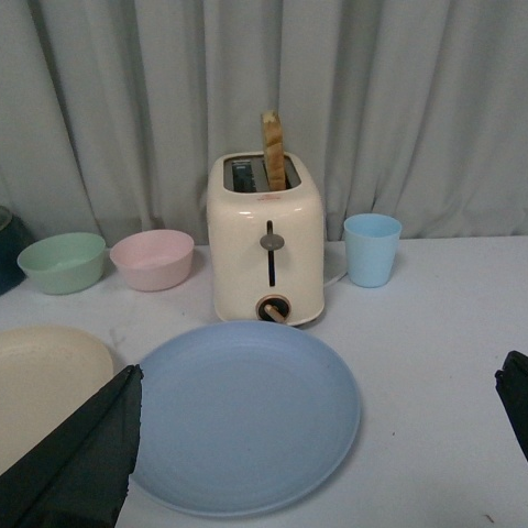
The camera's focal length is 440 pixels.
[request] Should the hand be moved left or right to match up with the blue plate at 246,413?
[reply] left
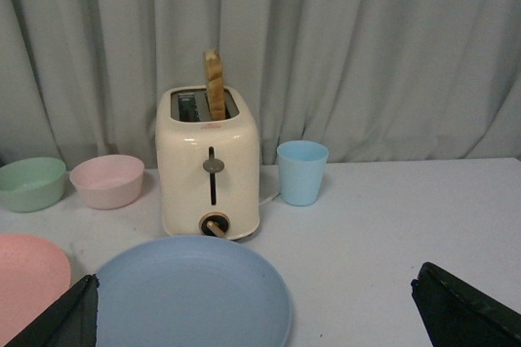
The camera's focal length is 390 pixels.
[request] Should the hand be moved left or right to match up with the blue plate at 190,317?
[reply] left
